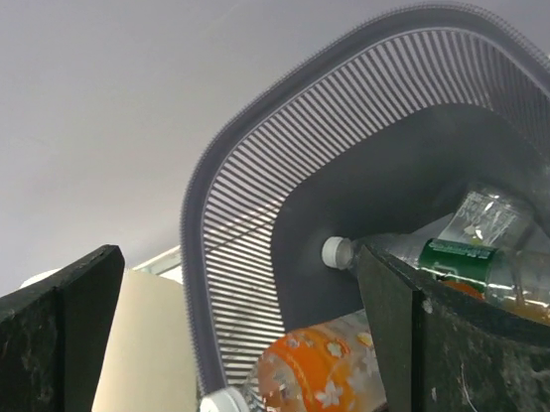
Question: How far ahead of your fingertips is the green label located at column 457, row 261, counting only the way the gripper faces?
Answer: Roughly 4.0 inches.

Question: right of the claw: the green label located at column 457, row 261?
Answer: Yes.

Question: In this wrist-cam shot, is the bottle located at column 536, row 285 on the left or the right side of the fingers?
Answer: Right.

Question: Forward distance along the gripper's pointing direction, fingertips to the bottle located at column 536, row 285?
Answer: Roughly 2.7 inches.

